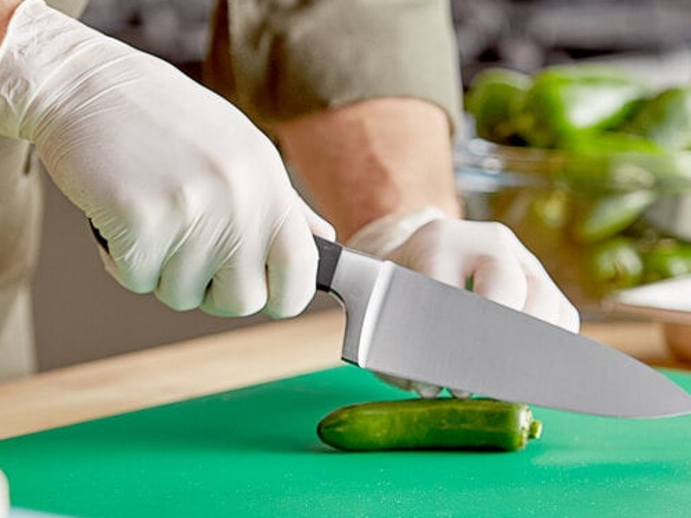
What's the depth to the cucumber at <429, 425>? Measure in m. Round it. Format: JSON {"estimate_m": 1.3}
Which is nearer in depth, the surface at <195, 384> or the latex glove at <157, 169>? Format: JSON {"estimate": "latex glove at <157, 169>"}
How far from the camera would you say the surface at <673, 432> is? Measure in m. Round it. Format: JSON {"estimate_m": 1.3}
Give the depth of the surface at <654, 349> relative to the camera. Measure in m. Round it. Format: JSON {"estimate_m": 1.6}
Work out how far the surface at <337, 470> is from the camera's viewpoint. Measure in m. Round it. Format: JSON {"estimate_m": 1.3}
